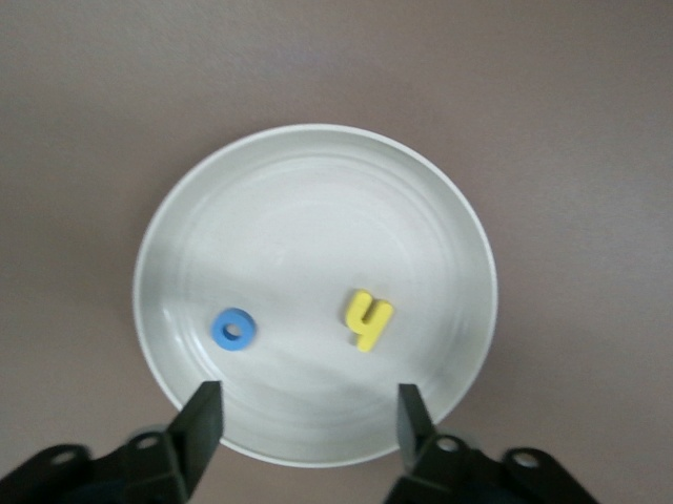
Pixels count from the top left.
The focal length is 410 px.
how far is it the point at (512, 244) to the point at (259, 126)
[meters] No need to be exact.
Approximately 0.16 meters

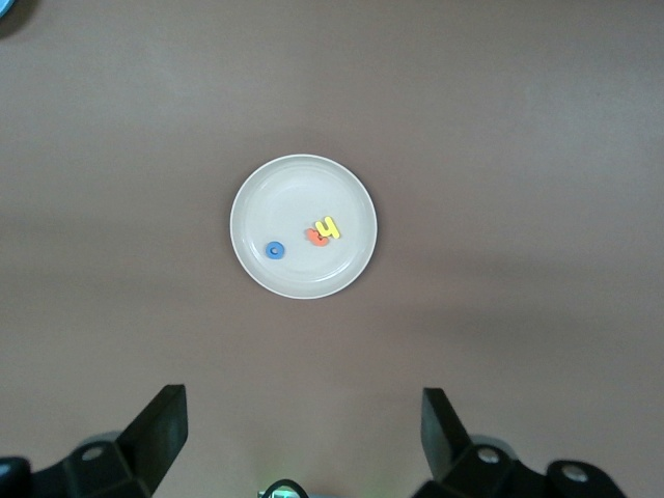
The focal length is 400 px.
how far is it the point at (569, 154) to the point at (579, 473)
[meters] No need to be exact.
Approximately 0.54 meters

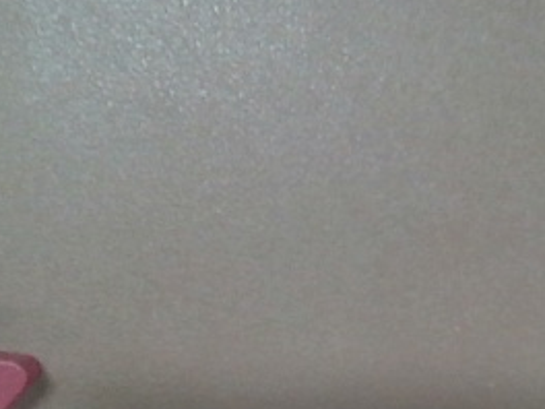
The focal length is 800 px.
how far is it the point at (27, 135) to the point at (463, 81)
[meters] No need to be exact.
Approximately 0.08 meters

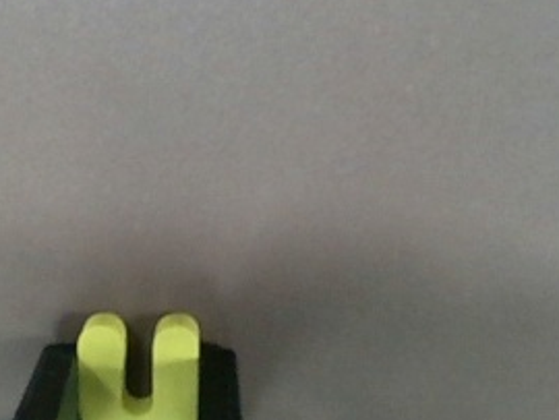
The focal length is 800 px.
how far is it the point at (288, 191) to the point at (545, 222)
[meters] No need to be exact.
Approximately 0.05 meters

